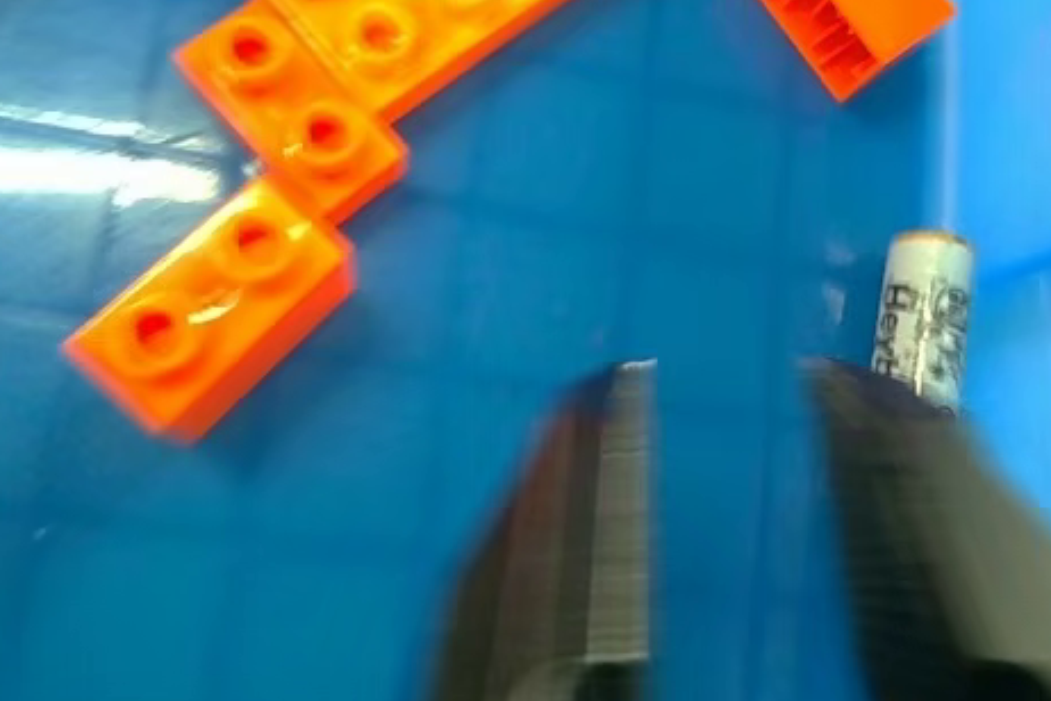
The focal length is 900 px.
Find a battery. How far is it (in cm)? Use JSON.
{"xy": [917, 349], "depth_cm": 13.5}
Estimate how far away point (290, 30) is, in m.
0.12
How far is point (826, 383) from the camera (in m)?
0.09
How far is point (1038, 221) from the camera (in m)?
0.13
